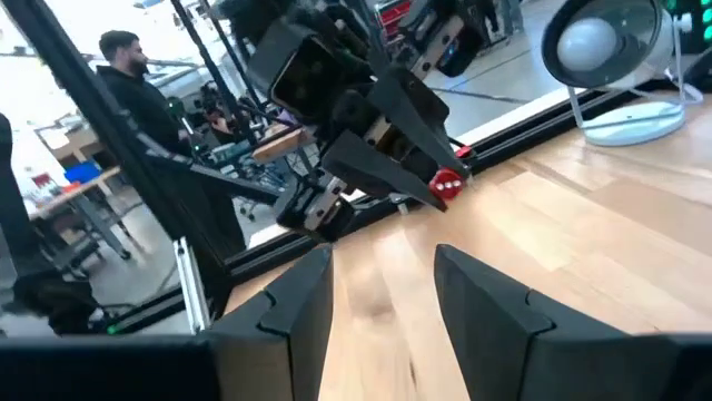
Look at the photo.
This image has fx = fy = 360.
i need the depth for the small red die
Give it in m. Roughly is fine. Number only.
0.18
Could you tell me whether the small red die would fit into a gap 0.033 m wide? True or false?
True.
Camera distance of the white cylinder in m? Roughly is fine. Number only.
0.39
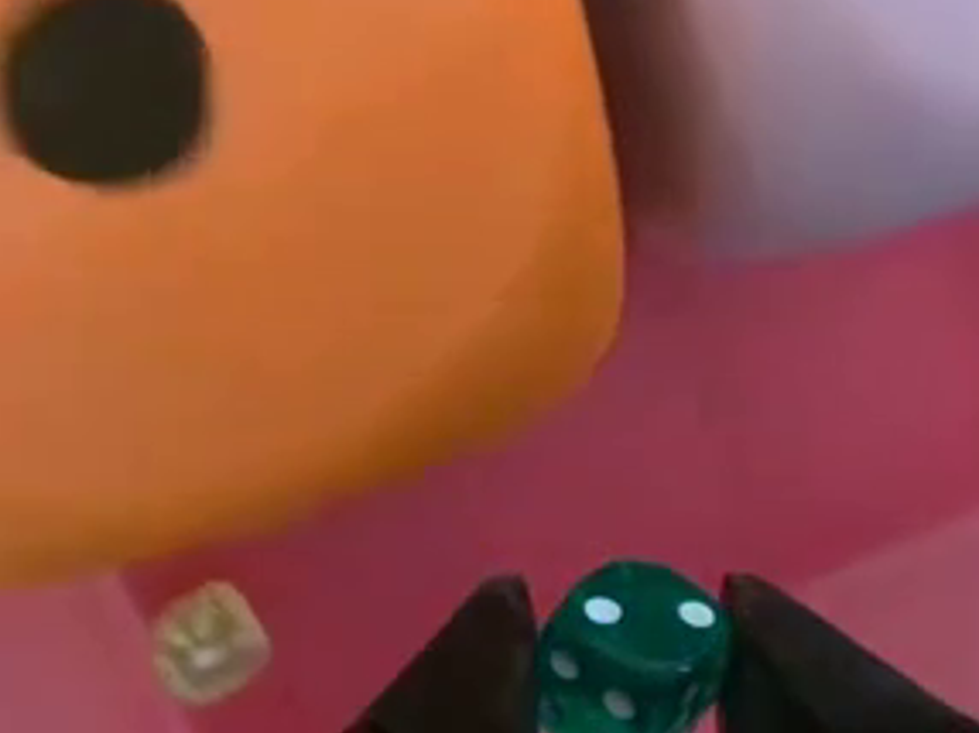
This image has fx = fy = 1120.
i need the depth for the tiny pale die near (210, 642)
Give it in m. Roughly is fine. Number only.
0.16
Could you tell me whether the tiny pale die near (210, 642) would fit into a gap 0.039 m wide? True or false?
True.
Camera distance of the tiny green die near (634, 679) in m? Roughly is fine. Number only.
0.09
